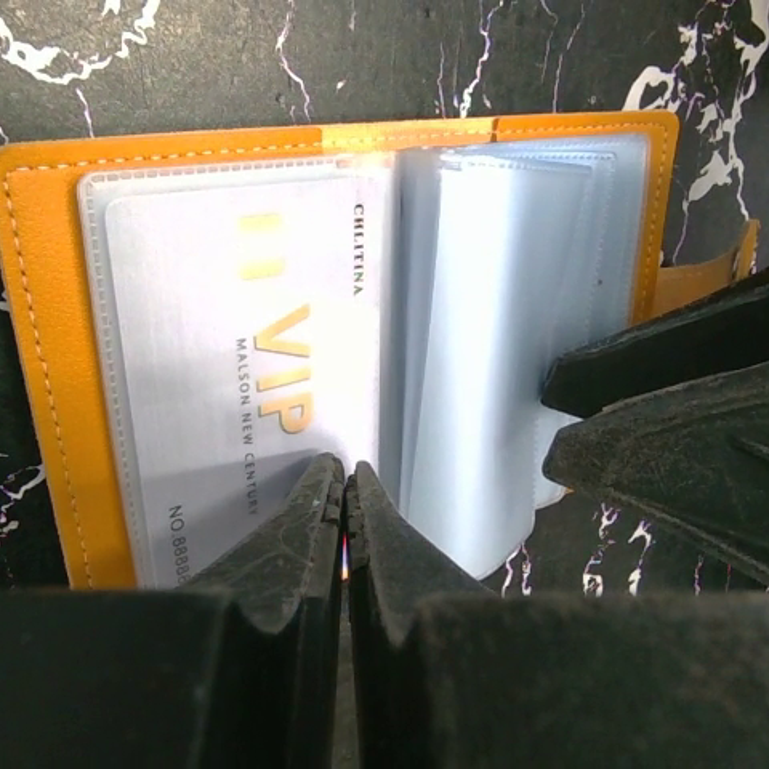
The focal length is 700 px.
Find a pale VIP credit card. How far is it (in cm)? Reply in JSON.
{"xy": [239, 268], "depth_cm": 12.4}
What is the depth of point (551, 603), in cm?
3.3
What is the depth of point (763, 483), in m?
0.131
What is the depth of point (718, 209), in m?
0.203
